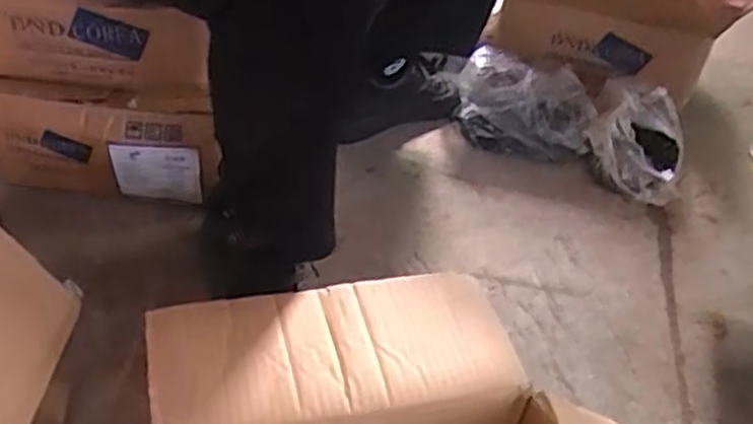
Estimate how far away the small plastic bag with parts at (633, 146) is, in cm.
109.7
